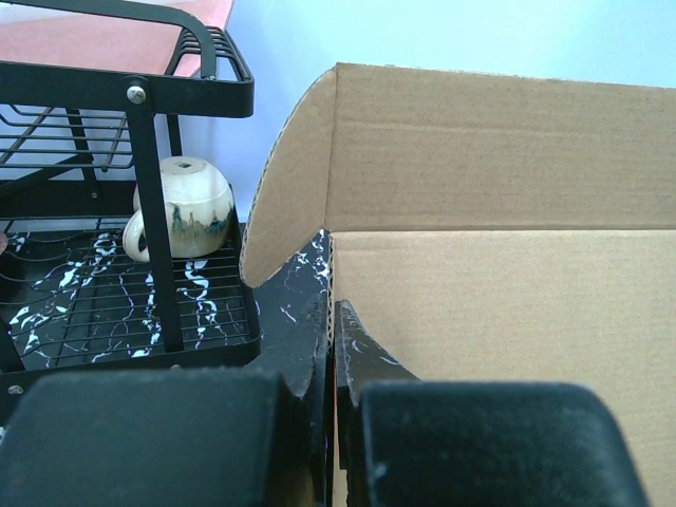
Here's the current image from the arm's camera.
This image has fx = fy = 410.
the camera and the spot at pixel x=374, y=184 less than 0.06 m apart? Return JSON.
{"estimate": false}
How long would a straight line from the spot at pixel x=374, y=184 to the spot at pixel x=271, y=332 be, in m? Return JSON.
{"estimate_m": 0.277}
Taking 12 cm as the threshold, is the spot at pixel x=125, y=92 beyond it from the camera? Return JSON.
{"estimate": true}
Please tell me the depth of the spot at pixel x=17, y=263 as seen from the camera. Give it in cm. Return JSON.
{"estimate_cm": 43.1}
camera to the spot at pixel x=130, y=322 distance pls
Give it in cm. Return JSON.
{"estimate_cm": 38.6}
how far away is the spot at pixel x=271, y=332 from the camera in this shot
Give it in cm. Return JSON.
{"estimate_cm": 39.2}
